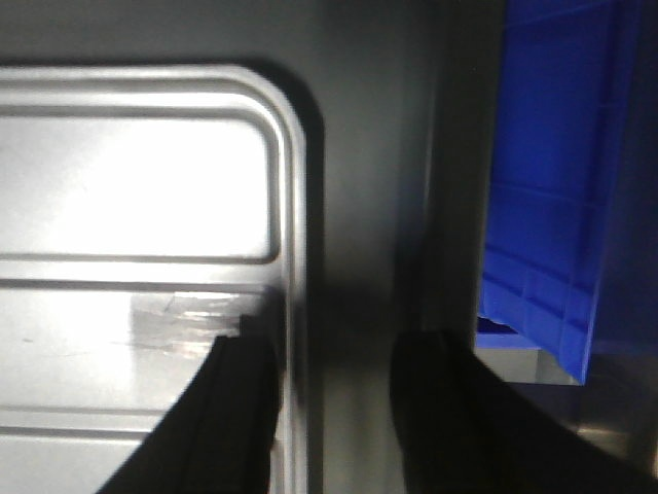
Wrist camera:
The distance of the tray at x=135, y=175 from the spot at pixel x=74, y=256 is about 3 cm.
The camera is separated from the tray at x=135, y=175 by 12 cm.
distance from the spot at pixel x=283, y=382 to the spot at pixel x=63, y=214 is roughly 7 cm
